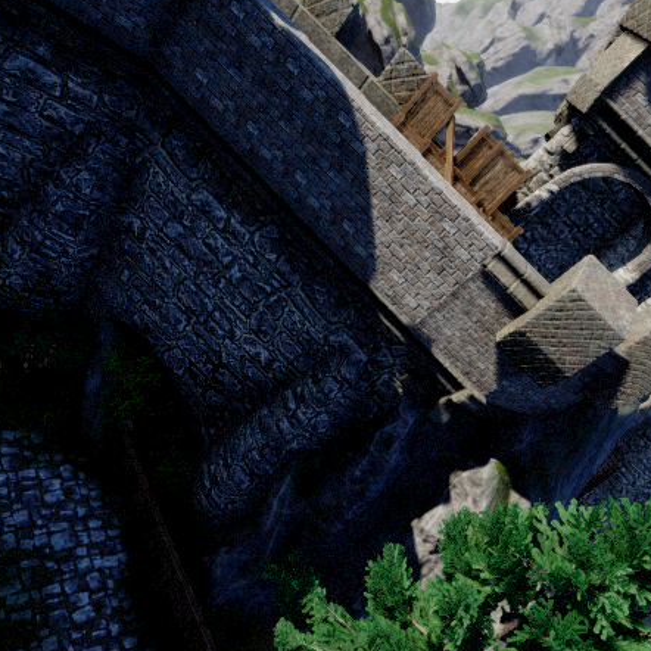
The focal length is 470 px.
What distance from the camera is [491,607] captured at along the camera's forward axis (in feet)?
23.2

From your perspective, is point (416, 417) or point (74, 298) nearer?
point (416, 417)

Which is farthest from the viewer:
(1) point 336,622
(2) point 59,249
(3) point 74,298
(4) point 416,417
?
(3) point 74,298

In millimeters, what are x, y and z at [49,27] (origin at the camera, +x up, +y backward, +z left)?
(6302, -10214, 5825)

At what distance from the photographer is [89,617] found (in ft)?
31.9

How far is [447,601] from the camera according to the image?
6623mm

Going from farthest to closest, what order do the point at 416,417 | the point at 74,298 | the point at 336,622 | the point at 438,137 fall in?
the point at 438,137 > the point at 74,298 > the point at 416,417 > the point at 336,622

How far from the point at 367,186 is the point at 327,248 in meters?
1.61

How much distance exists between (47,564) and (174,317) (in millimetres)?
6533

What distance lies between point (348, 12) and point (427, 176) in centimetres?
664

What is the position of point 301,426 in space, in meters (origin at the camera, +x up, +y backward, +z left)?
(-2.58, -12.01, 0.61)

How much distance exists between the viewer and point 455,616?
628cm

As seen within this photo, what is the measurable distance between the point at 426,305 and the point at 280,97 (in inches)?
208

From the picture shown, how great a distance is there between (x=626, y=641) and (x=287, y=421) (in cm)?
797

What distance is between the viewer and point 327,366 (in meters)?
11.9

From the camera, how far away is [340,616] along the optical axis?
8.26 m

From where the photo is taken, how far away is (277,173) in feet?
34.1

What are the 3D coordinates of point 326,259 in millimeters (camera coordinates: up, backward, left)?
(1487, -10723, -26)

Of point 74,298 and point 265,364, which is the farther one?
point 74,298

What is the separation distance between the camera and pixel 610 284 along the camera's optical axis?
8.88 m

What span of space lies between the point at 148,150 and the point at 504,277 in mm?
9142

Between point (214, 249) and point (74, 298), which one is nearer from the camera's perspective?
point (214, 249)

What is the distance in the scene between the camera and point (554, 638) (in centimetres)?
581
